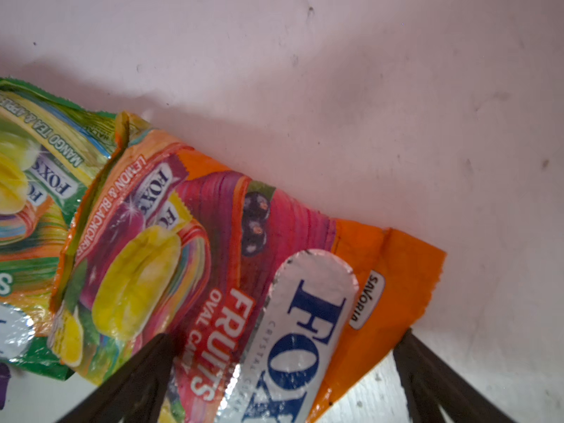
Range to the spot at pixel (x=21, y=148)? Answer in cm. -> Approximately 12.9cm.
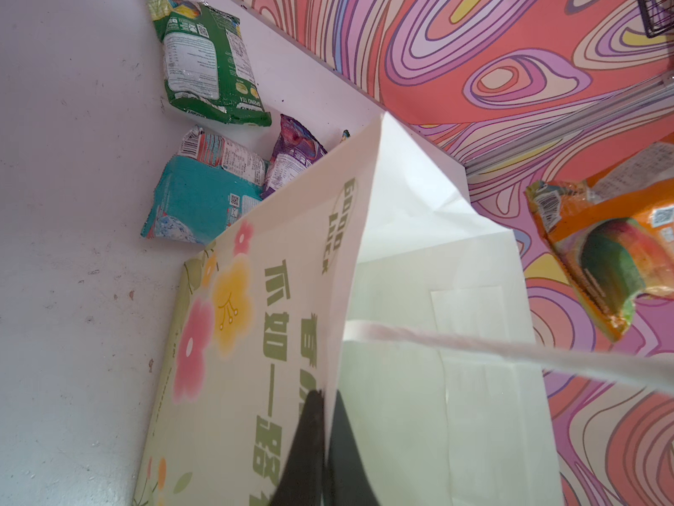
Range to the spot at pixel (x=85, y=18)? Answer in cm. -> Approximately 26.6cm.
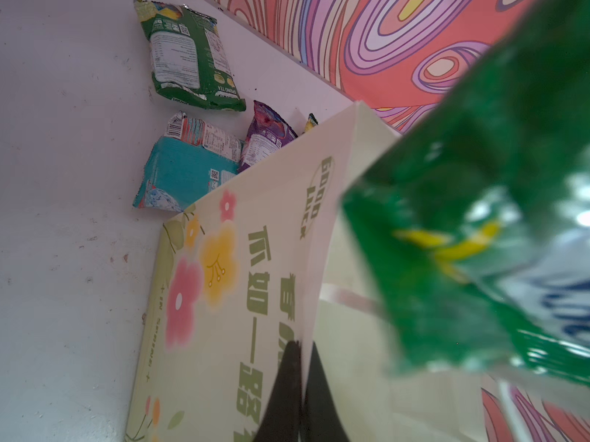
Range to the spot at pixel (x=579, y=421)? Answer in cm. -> Approximately 56.3cm.
